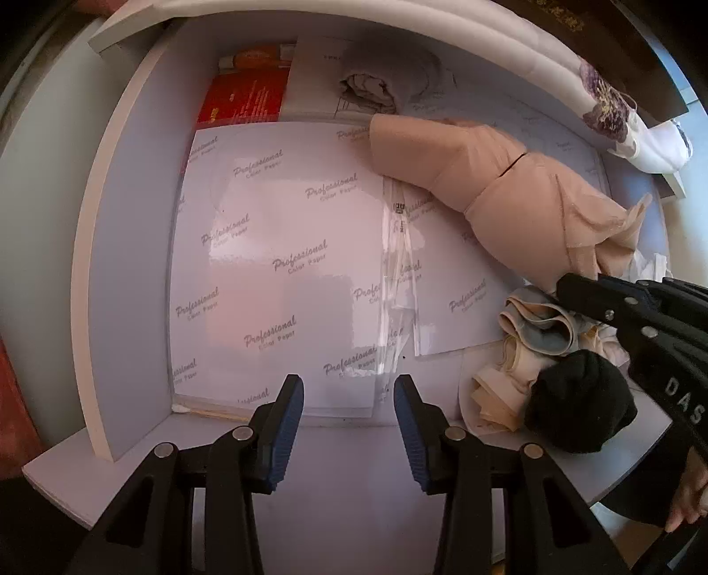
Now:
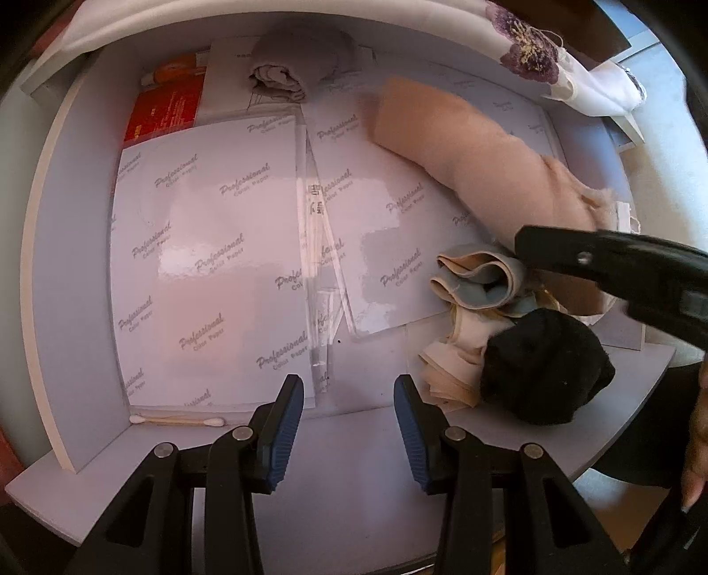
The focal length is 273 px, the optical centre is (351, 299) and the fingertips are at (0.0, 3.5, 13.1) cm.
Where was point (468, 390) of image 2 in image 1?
[513, 416]
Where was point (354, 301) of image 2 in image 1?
[423, 321]
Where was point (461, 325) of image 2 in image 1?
[519, 359]
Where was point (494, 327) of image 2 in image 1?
[544, 364]
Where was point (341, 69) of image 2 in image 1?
[429, 90]
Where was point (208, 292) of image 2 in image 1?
[282, 293]
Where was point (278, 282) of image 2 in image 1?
[357, 294]
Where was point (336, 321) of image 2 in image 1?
[404, 338]
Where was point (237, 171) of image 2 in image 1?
[324, 175]
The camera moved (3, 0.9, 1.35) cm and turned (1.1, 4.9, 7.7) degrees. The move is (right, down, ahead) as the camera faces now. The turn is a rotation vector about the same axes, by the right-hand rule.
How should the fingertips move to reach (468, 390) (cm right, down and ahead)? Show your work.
Same point in image 1: (513, 416)
Lens distortion: too large to triangulate
Depth ≈ 14.7 cm
Right of the camera ≈ 7.1 cm
Down from the camera ≈ 5.5 cm
Offset = (right, down, depth) - fingertips = (7.1, 5.5, 14.7) - (0.0, 3.5, 13.1) = (7.1, 2.0, 1.6) cm
Between the fingers? no
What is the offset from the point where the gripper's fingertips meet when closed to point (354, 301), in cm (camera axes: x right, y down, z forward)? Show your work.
Same point in image 1: (423, 321)
Lens distortion: small
With the camera's turn undone = (423, 321) rotated by (-1.1, -4.9, -7.7) degrees = (401, 318)
Parallax in x = 401 - 354 = 47 px
Pixels from centre = 401 - 351 = 50 px
Depth = (focal length · move right - pixels from centre · move ahead) / parallax = (273 · 3 - 50 · 1.35) / 47 = (819 - 67.5) / 47 = 751.5 / 47 = 16.0 cm
Right of the camera = (x - centre x) · depth / focal length = (354 - 351) · 16.0 / 273 = 0.2 cm
Down from the camera = (y - centre y) · depth / focal length = (301 - 299) · 16.0 / 273 = 0.1 cm
Offset = (right, down, depth) - fingertips = (0.2, 0.1, 16.0) - (0.0, 3.5, 13.1) = (0.2, -3.4, 2.9) cm
Between the fingers? no
